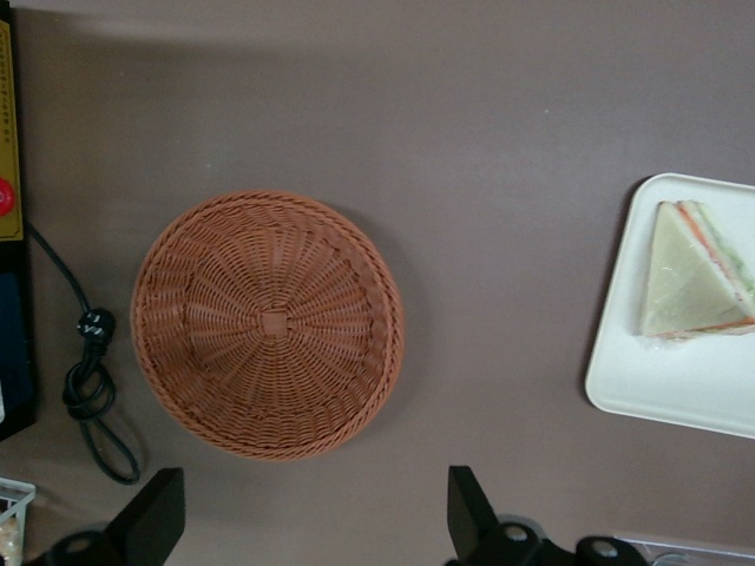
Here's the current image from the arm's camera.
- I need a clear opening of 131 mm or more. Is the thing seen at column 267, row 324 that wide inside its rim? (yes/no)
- yes
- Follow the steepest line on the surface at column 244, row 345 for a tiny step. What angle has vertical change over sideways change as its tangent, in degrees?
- 1°
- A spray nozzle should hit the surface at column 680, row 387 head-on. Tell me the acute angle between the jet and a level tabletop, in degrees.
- 90°
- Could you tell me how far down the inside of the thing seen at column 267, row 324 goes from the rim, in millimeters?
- 44 mm
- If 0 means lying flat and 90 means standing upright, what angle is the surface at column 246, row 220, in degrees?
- 59°
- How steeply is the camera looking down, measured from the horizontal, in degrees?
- 81°
